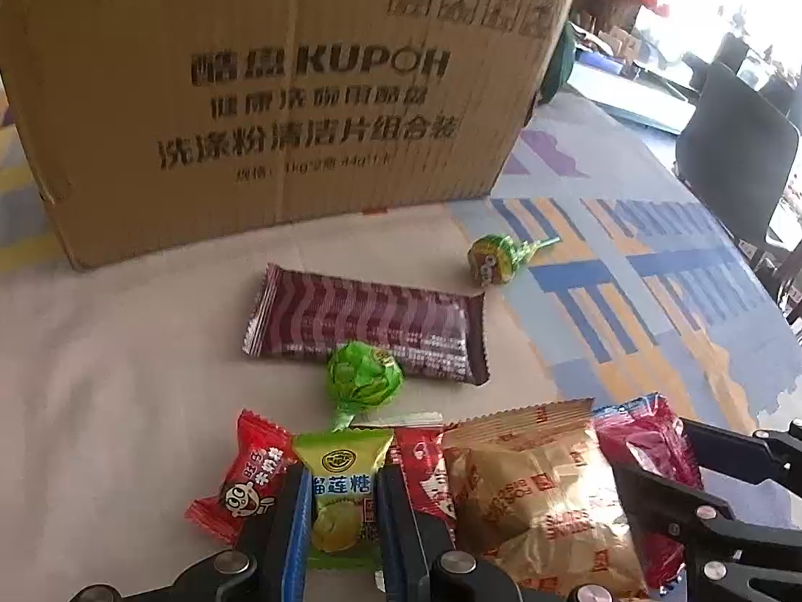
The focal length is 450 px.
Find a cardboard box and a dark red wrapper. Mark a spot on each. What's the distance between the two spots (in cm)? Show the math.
Cardboard box: pixel (221, 71), depth ≈ 12.6 cm
Dark red wrapper: pixel (305, 314), depth ≈ 17.4 cm
Offset across the image ≈ 8.6 cm
Depth offset = 17.4 − 12.6 = 4.8 cm
Straight-line distance = √(offset across the image² + depth offset²) = √(8.6² + 4.8²) = 9.8 cm
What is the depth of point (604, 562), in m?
0.100
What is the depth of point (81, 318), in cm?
16.9
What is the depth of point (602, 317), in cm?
20.5
